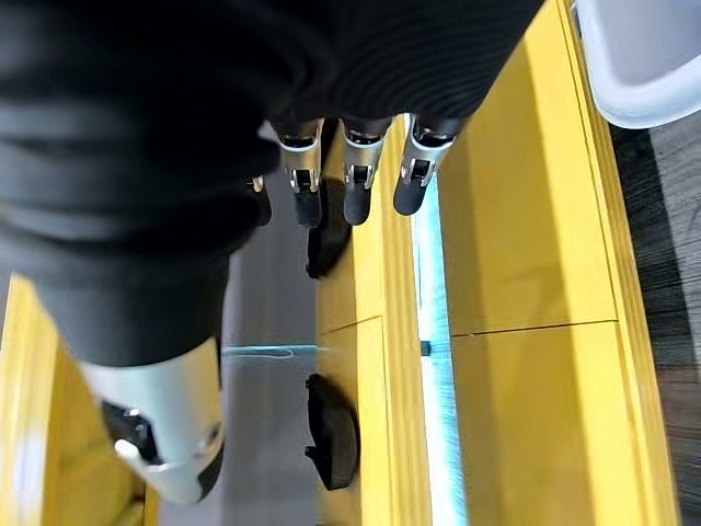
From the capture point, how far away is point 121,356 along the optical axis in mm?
64

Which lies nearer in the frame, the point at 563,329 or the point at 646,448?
the point at 646,448

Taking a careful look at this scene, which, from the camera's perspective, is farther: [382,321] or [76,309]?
[382,321]

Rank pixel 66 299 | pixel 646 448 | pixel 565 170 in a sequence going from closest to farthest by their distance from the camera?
pixel 66 299, pixel 646 448, pixel 565 170

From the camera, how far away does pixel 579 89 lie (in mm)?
433

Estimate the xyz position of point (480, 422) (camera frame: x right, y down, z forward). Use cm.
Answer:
(27.1, 26.5, 64.4)

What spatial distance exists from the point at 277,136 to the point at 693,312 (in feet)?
2.653

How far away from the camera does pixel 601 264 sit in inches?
16.03

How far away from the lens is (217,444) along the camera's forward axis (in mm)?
86

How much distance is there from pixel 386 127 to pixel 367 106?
0.055m

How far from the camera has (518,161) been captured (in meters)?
0.523

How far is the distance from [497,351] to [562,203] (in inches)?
10.24

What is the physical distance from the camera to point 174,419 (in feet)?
0.245

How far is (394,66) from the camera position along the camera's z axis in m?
0.069

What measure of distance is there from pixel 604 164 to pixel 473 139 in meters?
0.243

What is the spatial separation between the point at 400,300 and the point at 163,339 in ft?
0.888

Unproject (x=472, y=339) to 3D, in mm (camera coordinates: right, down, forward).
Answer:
(262, 112, 654)

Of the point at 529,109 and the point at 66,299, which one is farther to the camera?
the point at 529,109

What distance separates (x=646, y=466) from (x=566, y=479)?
0.408 ft

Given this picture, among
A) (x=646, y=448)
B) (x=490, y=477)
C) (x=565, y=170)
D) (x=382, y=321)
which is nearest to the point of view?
(x=382, y=321)

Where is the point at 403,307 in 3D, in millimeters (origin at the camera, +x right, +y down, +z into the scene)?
(64, 25, 318)

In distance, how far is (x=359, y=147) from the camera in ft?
0.457

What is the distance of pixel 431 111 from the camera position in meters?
0.086
